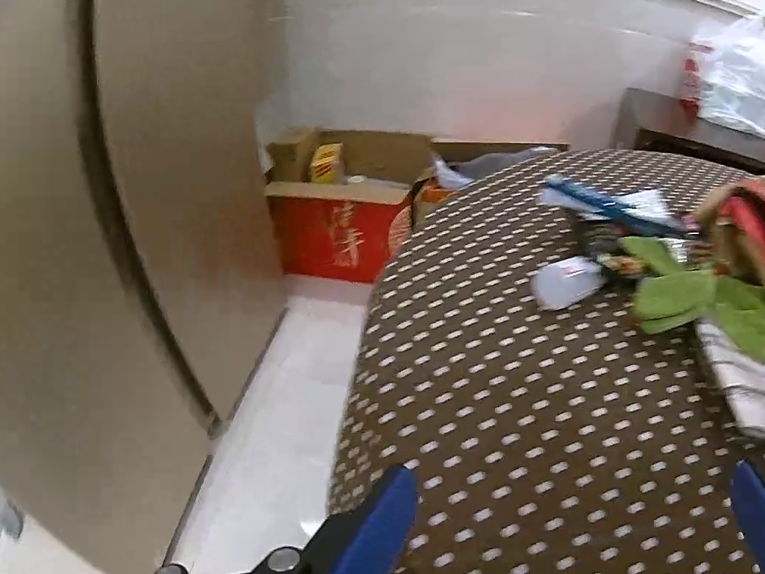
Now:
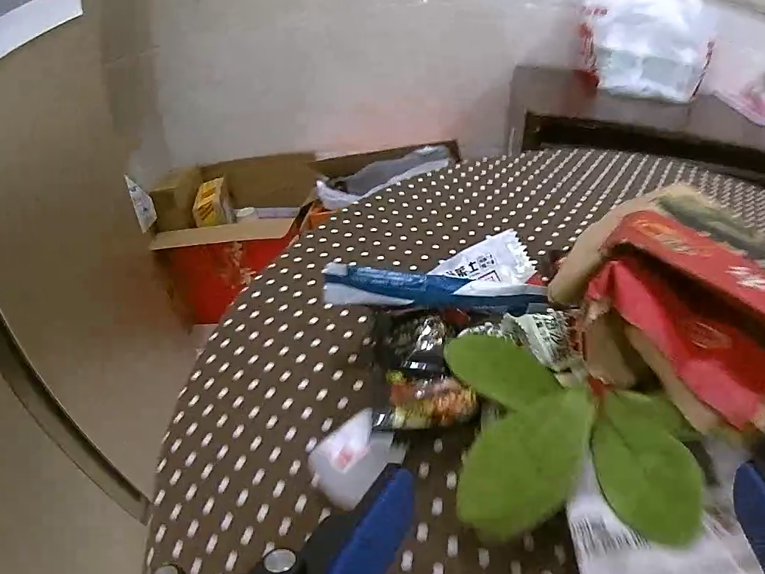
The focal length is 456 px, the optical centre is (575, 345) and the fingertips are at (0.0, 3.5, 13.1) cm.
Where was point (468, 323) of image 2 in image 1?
[635, 235]
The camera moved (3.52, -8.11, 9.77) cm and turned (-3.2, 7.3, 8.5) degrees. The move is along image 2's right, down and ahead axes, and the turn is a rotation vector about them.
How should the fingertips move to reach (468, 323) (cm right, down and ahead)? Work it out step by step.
Same point in image 1: (635, 235)
Lens distortion: small
Without the rotation = (635, 235) rotated by (3.2, -7.3, -8.5) degrees = (558, 205)
Parallax in y = 205 − 323 = -118 px
Pixels from centre = 205 − 345 = -140 px
Depth = (focal length × move down − pixels from centre × move ahead) ÷ parallax = (456 × (-8.11) − (-140) × 9.77) ÷ (-118) = (-3698.16 − (-1367.8)) ÷ (-118) = -2330.36 ÷ (-118) = 19.7 cm
Right of the camera = (x − centre x) × depth ÷ focal length = (468 − 575) × 19.7 ÷ 456 = -4.6 cm
Down from the camera = (y − centre y) × depth ÷ focal length = (323 − 345) × 19.7 ÷ 456 = -1.0 cm
Offset = (right, down, depth) − fingertips = (-4.6, -1.0, 19.7) − (0.0, 3.5, 13.1) = (-4.6, -4.5, 6.6) cm
Between the fingers? no
